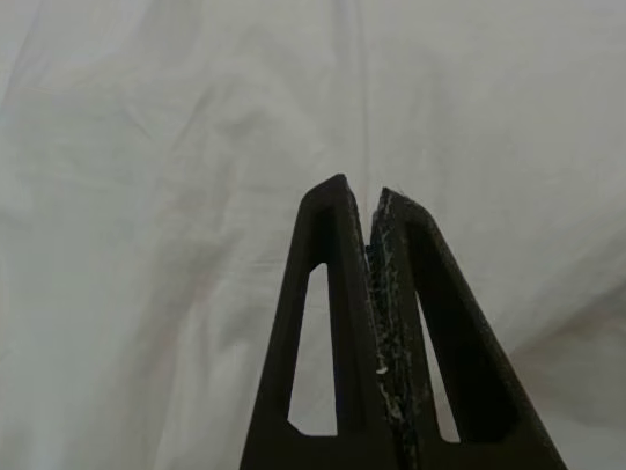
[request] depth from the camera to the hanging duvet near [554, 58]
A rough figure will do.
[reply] Maybe 33 cm.
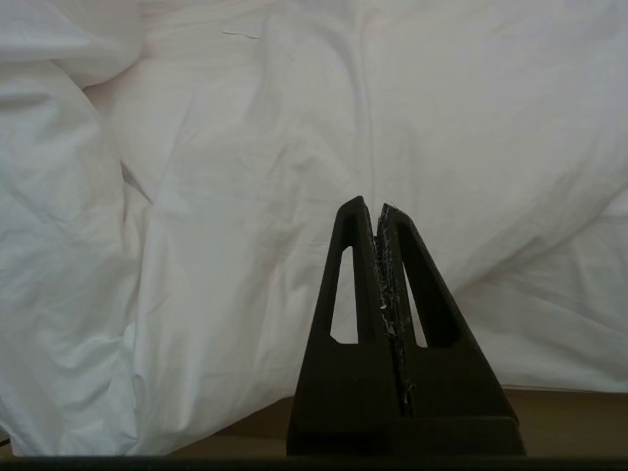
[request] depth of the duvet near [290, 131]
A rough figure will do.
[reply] Maybe 35 cm.
